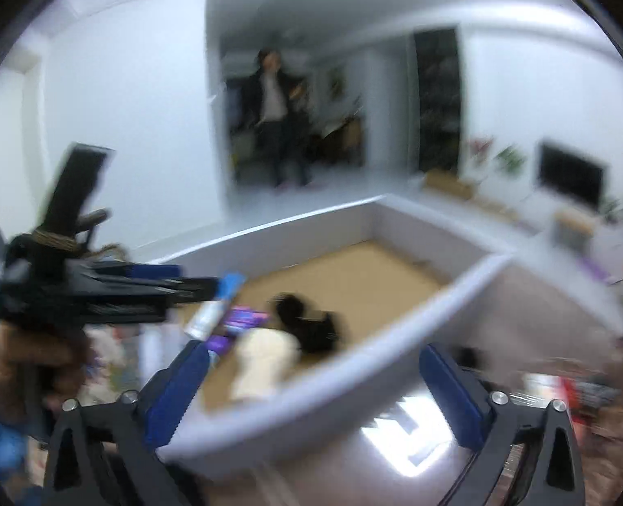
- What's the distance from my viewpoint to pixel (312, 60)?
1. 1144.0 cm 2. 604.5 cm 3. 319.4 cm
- 3
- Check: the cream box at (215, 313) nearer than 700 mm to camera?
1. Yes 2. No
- 1
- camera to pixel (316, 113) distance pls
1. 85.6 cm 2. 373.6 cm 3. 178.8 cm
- 2
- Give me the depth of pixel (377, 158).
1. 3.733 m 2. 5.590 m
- 1
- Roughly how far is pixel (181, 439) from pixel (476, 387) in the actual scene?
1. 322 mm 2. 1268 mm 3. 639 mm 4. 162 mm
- 4
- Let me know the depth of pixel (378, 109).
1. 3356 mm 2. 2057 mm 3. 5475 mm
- 1
